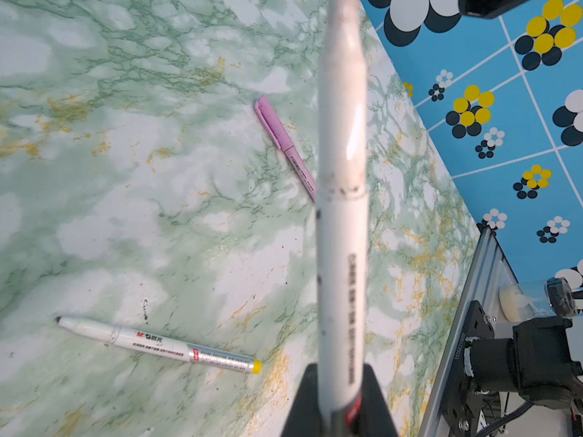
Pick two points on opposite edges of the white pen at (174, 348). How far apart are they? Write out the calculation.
Real span ~ 12.8 cm
Edge pixels: (57, 322), (261, 368)
Span in the image = sqrt((261 - 57)**2 + (368 - 322)**2) = 209 px
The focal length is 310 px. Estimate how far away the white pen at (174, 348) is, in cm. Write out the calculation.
Depth = focal length * real span / span in the image = 310 * 12.8 / 209 = 19.0 cm
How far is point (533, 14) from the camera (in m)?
0.509
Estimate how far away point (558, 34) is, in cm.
50.4
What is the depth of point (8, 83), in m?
0.188
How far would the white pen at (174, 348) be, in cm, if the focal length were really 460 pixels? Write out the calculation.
Depth = focal length * real span / span in the image = 460 * 12.8 / 209 = 28.2 cm
